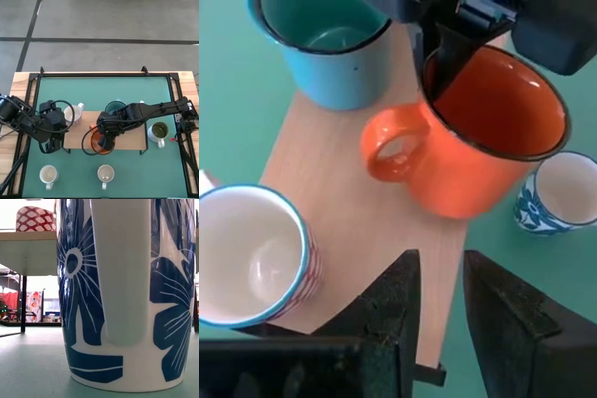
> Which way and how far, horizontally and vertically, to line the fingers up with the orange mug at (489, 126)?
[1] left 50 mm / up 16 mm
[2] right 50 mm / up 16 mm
[2]
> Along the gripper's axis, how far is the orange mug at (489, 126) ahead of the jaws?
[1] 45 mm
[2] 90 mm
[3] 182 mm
[3]
